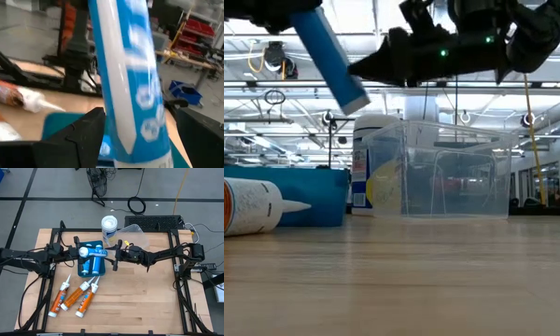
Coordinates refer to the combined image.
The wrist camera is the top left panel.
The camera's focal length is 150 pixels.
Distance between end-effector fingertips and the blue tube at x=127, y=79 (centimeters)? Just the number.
2.8
